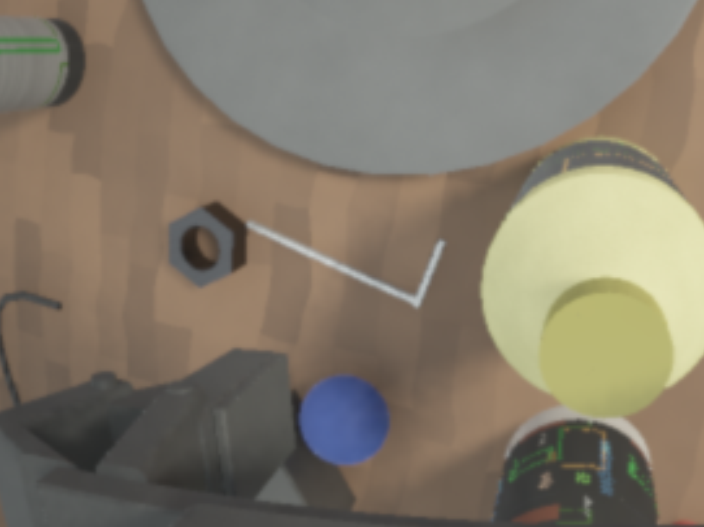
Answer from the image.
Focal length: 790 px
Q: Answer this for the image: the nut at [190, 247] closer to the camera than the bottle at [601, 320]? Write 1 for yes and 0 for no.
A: 0
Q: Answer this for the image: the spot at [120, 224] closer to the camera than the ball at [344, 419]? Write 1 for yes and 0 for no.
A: 0
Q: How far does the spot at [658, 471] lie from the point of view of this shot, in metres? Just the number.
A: 0.334
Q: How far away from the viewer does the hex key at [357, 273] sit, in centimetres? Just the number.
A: 34.7
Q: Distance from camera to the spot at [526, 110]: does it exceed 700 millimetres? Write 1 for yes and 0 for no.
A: 0
